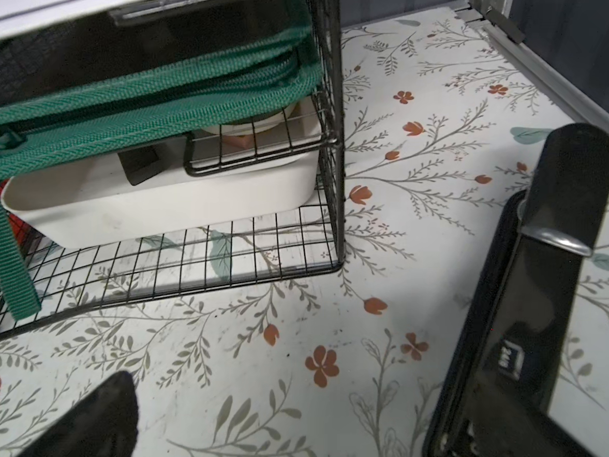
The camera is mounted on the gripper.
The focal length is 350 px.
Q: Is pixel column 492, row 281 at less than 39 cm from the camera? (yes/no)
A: yes
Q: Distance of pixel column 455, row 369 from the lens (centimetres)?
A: 16.6 cm
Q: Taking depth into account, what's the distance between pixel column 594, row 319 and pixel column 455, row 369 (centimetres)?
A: 7.3 cm
